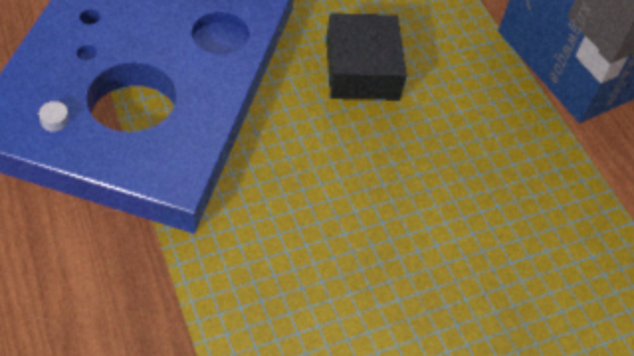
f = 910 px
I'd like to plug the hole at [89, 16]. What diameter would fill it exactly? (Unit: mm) 11
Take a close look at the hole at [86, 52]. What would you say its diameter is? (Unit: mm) 11
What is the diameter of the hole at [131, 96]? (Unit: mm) 45
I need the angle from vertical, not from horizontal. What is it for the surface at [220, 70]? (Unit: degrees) 90
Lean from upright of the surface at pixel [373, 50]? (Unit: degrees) 90
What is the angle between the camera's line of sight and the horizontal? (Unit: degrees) 56
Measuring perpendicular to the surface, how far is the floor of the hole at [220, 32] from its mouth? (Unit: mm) 8
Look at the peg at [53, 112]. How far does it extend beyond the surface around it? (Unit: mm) 6
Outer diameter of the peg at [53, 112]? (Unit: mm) 13
